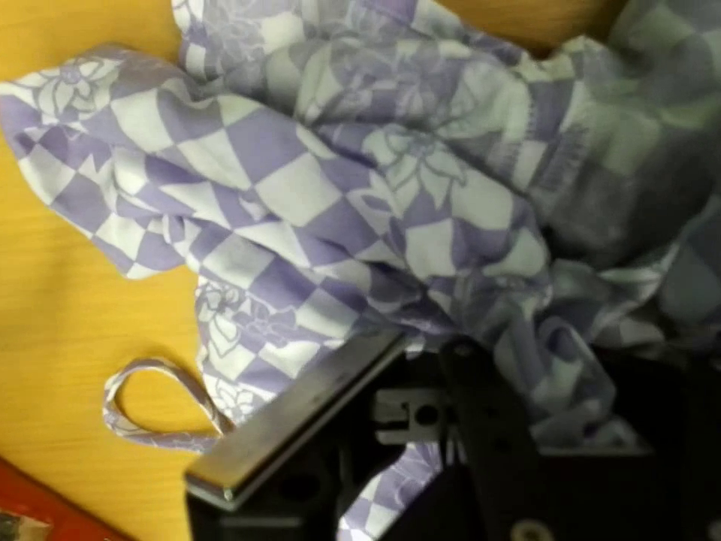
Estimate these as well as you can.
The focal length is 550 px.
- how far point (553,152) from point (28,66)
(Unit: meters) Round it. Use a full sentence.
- A string stretched from point (553,152) to point (28,66) would measure 0.17 meters.
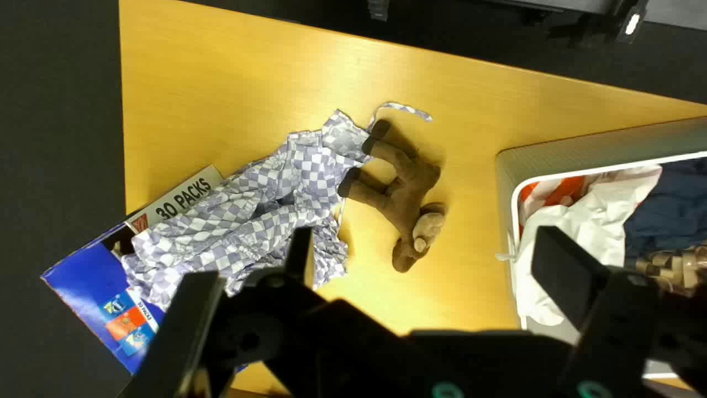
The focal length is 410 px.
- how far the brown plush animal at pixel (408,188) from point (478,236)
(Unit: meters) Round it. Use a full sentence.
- A string stretched from the brown plush animal at pixel (408,188) to point (478,236) would measure 0.16 meters.
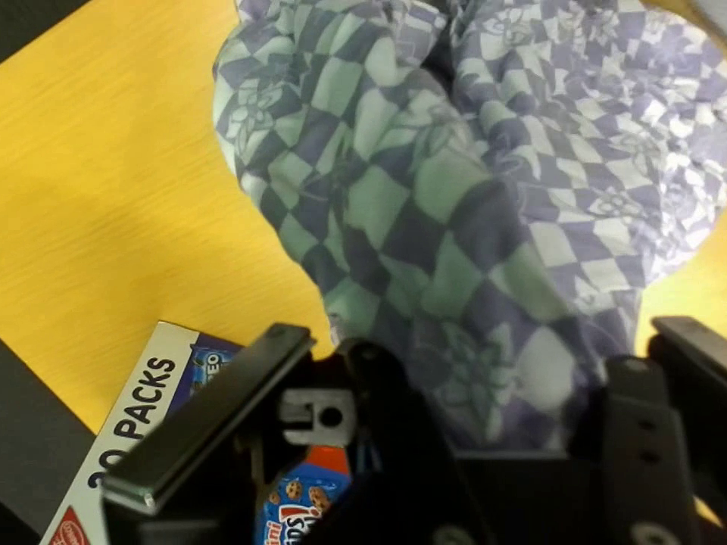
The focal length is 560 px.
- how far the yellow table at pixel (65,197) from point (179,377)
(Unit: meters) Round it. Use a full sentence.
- A string stretched from the yellow table at pixel (65,197) to point (179,377) would measure 0.18 meters.
